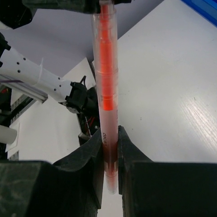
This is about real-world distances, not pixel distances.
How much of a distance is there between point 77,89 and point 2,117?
248.2 cm

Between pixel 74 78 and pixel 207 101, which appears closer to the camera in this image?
pixel 207 101

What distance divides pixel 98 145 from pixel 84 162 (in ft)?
0.086

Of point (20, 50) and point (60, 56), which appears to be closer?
point (20, 50)

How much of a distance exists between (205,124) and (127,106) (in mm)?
244

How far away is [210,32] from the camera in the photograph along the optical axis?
1.637 ft

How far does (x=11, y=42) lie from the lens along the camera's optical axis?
2.247 ft

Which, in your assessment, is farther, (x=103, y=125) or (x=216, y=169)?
(x=103, y=125)

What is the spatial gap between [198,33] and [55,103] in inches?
25.26

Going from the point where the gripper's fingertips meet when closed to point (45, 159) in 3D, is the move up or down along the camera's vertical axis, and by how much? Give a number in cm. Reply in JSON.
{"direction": "down", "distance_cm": 18.5}

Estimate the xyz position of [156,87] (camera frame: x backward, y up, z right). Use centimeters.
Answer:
(-53.8, 6.5, 15.0)

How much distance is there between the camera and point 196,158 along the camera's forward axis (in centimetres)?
39.8

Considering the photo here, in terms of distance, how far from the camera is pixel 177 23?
586mm

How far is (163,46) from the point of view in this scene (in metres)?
0.586

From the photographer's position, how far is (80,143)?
25.32 inches

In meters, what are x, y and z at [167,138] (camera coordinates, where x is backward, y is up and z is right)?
(-0.459, -0.079, 0.154)

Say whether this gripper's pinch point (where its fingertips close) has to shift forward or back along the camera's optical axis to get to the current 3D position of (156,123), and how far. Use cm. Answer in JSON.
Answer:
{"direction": "forward", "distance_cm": 34.3}

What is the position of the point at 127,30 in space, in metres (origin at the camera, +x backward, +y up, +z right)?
(-0.764, 0.338, 0.084)

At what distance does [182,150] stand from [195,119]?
84mm

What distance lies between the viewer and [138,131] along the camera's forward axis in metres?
0.518

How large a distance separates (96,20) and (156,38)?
24.09 inches

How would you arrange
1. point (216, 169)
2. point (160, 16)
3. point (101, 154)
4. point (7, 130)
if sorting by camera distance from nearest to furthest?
point (216, 169) < point (101, 154) < point (160, 16) < point (7, 130)

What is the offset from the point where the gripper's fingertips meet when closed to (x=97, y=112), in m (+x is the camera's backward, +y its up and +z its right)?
(-0.489, 0.004, -0.042)

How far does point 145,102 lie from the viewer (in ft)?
1.783

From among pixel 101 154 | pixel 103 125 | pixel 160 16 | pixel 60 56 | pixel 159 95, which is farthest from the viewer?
pixel 60 56

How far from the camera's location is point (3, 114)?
2577mm

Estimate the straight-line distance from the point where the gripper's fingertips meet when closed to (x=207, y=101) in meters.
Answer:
0.376
